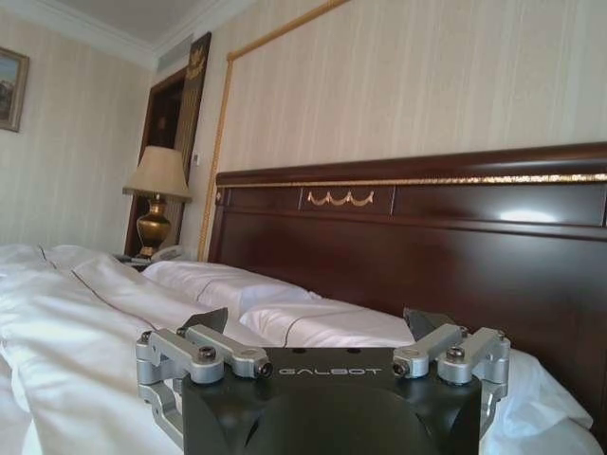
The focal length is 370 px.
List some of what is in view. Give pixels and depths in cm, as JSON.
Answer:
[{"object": "headboard", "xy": [417, 237], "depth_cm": 119.0}]

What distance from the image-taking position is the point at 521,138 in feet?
3.367

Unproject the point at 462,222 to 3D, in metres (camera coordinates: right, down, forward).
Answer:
(0.480, -0.022, 1.085)

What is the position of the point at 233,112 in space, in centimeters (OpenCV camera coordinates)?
(-39.5, -72.0, 226.9)

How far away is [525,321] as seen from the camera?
93.5 cm

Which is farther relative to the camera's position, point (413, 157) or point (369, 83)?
point (369, 83)

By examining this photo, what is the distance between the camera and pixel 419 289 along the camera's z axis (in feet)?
3.823

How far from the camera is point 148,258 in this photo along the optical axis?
2.352 metres

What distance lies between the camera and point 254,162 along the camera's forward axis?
79.42 inches

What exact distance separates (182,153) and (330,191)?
164.4 cm

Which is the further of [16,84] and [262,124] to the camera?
[16,84]

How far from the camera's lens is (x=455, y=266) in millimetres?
1086

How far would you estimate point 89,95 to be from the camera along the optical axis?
3.219 meters

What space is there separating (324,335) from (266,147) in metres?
1.315

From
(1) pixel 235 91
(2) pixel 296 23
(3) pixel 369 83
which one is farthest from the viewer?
(1) pixel 235 91

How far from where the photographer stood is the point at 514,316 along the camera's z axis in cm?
95.5

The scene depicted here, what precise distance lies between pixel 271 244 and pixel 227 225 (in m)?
0.431

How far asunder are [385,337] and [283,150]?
1227 millimetres
